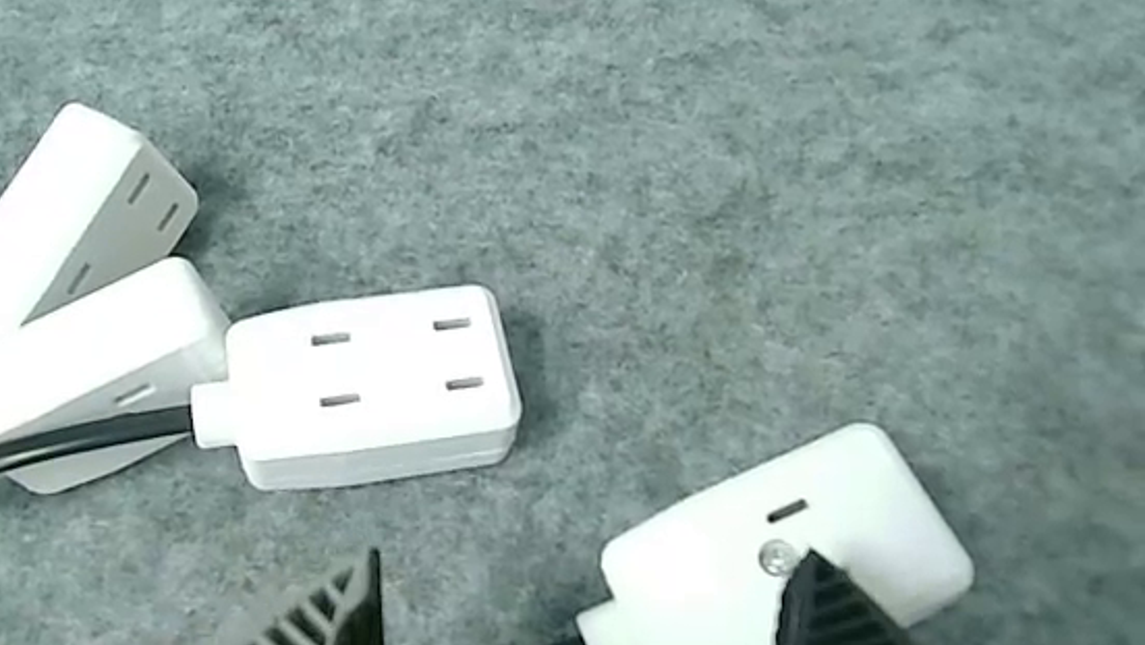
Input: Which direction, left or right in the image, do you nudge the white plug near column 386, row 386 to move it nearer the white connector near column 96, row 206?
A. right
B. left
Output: B
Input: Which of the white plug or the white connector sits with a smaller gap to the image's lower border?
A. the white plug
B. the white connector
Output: A
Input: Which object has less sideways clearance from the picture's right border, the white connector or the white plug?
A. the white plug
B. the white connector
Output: A
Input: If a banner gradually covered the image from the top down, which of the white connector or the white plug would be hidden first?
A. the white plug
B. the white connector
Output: B
